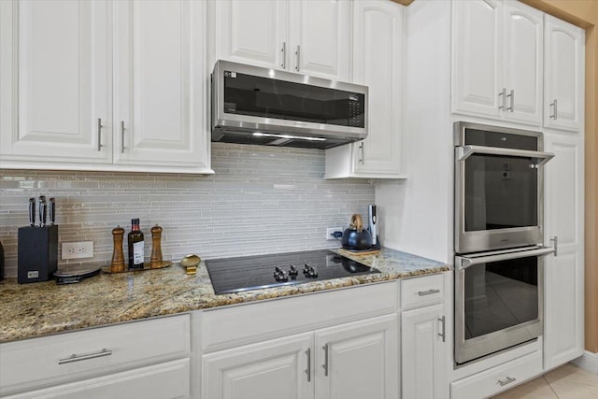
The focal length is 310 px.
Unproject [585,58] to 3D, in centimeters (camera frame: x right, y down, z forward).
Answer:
(211, -104, 226)

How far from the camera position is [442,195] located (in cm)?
170

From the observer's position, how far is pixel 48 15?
1.20 m

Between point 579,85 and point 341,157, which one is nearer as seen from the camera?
point 341,157

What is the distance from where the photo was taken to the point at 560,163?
212 centimetres

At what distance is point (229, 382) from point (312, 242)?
1015 millimetres

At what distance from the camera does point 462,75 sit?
1718 millimetres

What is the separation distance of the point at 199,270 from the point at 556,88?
260cm

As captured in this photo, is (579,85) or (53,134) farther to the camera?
(579,85)

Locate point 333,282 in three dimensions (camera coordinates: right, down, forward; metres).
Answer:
(0.15, 0.37, 1.37)

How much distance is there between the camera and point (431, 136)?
177 cm

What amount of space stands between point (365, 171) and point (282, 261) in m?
0.72

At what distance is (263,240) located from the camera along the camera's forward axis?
190 cm

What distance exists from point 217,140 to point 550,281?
2.35 m

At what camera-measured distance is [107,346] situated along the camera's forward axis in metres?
1.02

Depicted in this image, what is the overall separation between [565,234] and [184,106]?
8.52 feet

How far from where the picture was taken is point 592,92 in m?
2.24

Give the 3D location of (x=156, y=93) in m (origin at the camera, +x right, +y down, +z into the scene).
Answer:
(-0.64, -0.47, 1.37)

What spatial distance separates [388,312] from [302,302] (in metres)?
0.49

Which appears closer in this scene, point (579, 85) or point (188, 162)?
point (188, 162)

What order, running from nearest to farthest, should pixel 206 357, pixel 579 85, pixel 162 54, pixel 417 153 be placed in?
1. pixel 206 357
2. pixel 162 54
3. pixel 417 153
4. pixel 579 85

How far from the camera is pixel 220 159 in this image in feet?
5.88

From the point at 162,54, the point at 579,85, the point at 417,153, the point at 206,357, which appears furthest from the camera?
the point at 579,85
